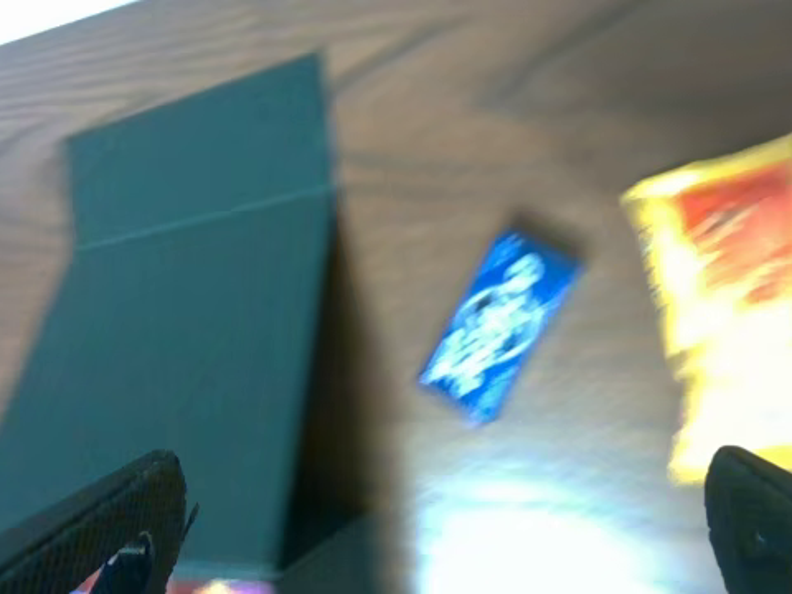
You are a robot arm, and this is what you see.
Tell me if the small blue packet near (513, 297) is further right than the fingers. yes
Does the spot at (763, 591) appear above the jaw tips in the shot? no
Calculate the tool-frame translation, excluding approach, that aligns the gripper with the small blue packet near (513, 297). 0.032 metres right and 0.025 metres down
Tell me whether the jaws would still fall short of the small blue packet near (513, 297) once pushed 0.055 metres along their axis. yes
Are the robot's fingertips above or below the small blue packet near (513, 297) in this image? below
